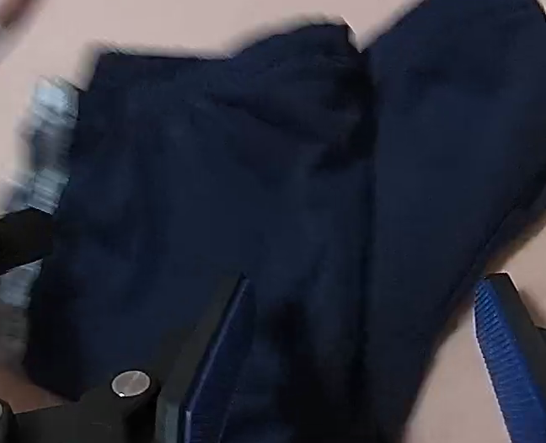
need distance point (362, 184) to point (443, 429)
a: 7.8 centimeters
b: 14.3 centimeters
a
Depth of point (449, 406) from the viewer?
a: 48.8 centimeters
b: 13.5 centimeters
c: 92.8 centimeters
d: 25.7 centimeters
b
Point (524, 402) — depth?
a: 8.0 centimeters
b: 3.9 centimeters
a
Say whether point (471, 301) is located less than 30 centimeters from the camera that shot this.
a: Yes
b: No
a
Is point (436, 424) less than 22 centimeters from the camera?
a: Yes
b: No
a
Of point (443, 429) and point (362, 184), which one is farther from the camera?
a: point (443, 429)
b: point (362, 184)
b
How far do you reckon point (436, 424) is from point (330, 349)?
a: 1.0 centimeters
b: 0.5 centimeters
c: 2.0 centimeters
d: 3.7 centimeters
d
